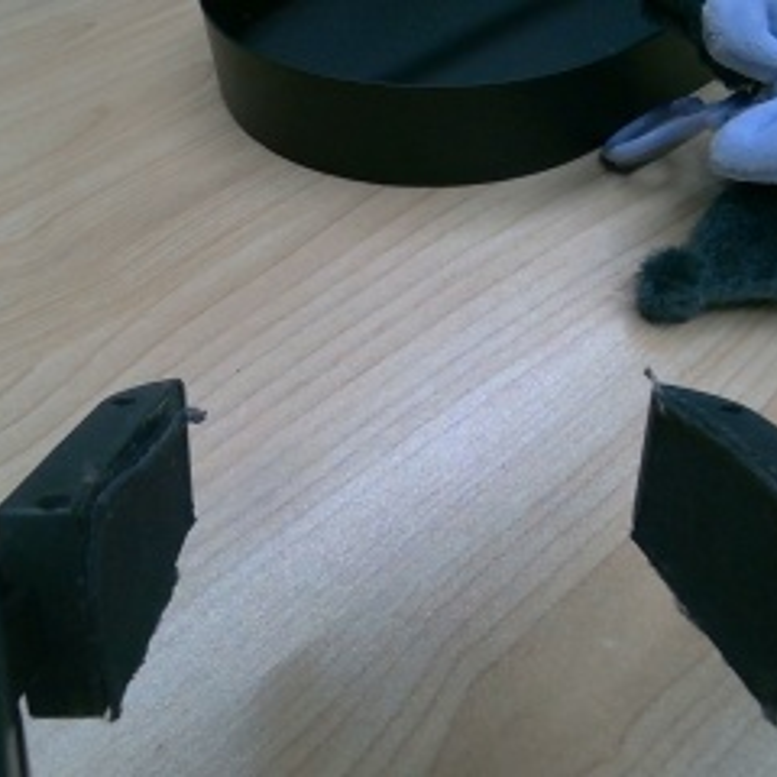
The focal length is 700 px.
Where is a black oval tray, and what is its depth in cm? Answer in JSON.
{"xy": [409, 92], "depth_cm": 18.1}
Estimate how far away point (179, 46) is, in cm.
26.0
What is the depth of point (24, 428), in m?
0.159
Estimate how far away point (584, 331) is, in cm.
16.4
